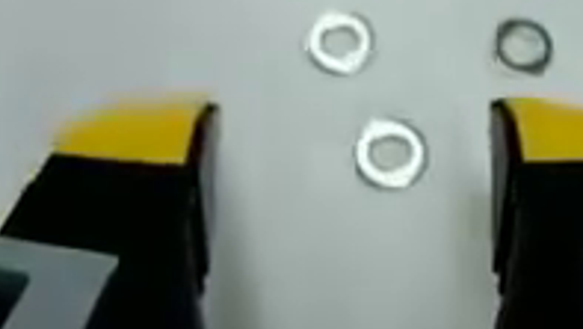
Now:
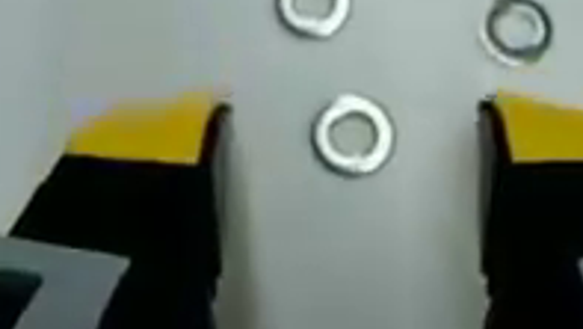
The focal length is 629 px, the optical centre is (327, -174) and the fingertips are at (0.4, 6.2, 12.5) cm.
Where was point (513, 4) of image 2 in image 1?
[516, 27]
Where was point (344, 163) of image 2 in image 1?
[382, 179]
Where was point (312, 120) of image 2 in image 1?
[351, 143]
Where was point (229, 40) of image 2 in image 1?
[266, 82]
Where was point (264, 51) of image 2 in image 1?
[299, 89]
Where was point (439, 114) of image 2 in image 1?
[462, 130]
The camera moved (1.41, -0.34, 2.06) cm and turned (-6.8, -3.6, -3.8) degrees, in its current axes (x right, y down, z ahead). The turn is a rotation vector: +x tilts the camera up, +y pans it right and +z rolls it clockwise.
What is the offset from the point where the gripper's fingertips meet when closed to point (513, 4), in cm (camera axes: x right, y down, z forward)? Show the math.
Same point in image 1: (516, 27)
Lens distortion: too large to triangulate
Depth ≈ 14.9 cm
Right of the camera ≈ 4.7 cm
Down from the camera ≈ 4.5 cm
Offset = (right, down, depth) − fingertips = (4.7, 4.5, 14.9) − (0.4, 6.2, 12.5) = (4.3, -1.7, 2.4) cm
Between the fingers? no
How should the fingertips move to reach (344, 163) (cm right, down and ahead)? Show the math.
Same point in image 1: (382, 179)
Lens distortion: too large to triangulate
Depth ≈ 12.6 cm
Right of the camera ≈ 0.4 cm
Down from the camera ≈ 7.5 cm
Offset = (right, down, depth) − fingertips = (0.4, 7.5, 12.6) − (0.4, 6.2, 12.5) = (0.0, 1.3, 0.1) cm
Between the fingers? maybe
